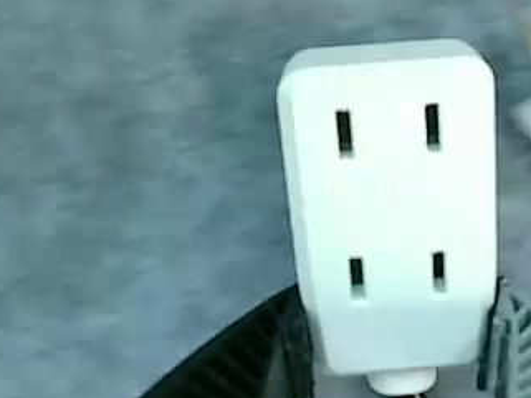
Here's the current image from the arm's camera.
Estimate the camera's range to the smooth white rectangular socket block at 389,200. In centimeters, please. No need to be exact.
12cm.
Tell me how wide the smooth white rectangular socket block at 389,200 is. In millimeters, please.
32mm.
